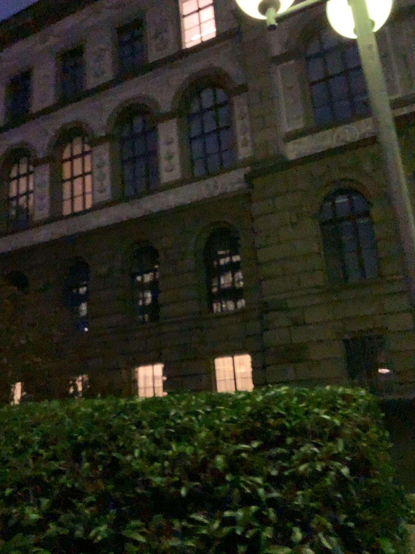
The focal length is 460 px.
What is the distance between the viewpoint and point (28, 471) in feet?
6.34

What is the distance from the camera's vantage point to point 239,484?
1.56 m

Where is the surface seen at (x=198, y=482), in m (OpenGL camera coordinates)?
(-0.03, -0.79, -1.74)

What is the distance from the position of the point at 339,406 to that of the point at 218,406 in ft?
1.88

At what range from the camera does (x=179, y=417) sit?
87.0 inches

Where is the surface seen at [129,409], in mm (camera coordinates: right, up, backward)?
(-406, -728, -2455)

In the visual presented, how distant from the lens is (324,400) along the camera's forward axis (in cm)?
229

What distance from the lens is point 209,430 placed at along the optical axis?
79.2 inches

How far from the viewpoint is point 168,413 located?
229 cm

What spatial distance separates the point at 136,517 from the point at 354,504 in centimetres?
76

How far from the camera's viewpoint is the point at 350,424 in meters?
1.98

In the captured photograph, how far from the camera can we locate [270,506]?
1.54 metres

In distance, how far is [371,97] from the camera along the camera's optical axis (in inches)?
112

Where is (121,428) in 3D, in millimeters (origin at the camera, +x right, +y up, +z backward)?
(-399, -734, -2168)

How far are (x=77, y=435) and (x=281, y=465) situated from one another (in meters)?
1.01
